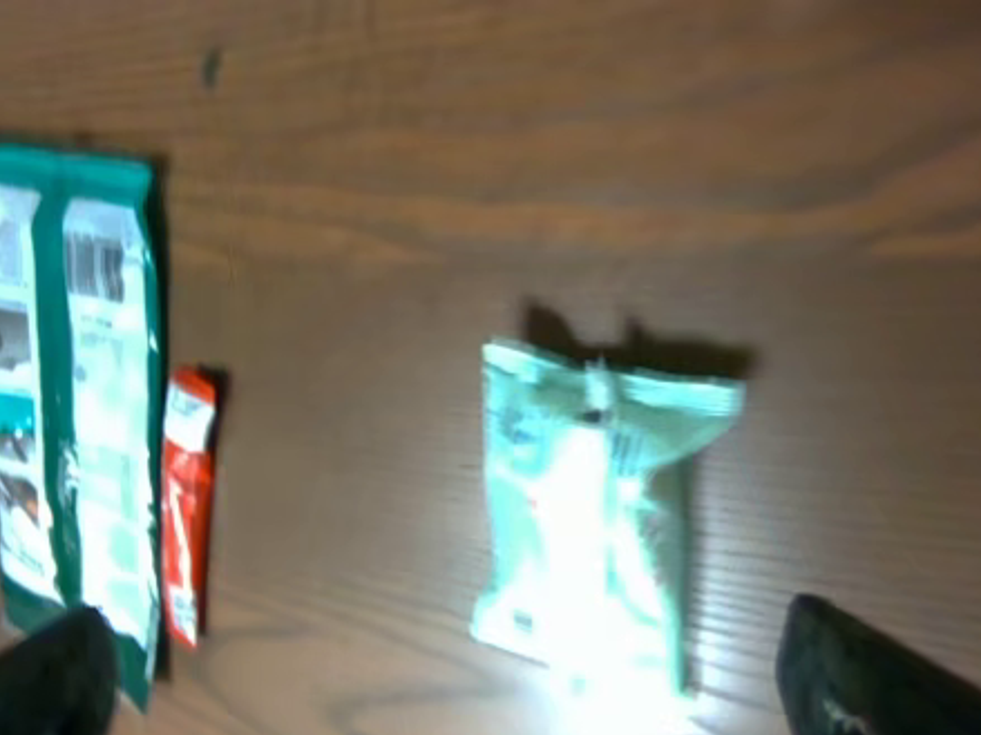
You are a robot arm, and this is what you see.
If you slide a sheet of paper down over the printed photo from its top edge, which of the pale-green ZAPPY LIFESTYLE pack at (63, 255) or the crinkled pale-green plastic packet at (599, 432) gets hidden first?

the pale-green ZAPPY LIFESTYLE pack

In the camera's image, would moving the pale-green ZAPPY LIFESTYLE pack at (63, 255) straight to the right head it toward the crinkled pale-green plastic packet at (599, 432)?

yes

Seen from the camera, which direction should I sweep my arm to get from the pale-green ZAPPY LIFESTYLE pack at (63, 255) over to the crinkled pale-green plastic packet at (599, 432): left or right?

right

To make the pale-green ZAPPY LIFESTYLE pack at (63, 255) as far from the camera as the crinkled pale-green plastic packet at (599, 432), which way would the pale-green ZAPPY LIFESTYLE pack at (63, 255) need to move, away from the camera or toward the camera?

toward the camera

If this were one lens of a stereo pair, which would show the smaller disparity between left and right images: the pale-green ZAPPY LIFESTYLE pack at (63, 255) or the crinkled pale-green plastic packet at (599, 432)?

the pale-green ZAPPY LIFESTYLE pack

